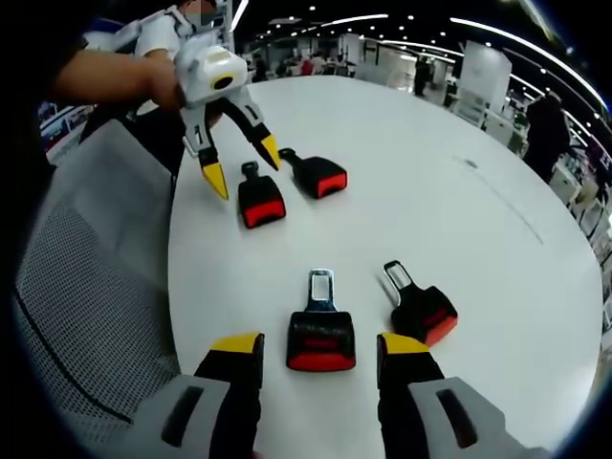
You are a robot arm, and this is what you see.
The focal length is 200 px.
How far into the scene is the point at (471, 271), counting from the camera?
It's about 18.8 cm away.
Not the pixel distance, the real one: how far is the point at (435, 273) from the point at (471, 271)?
Looks like 5.9 cm.
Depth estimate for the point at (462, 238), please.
Maybe 22.0 cm.
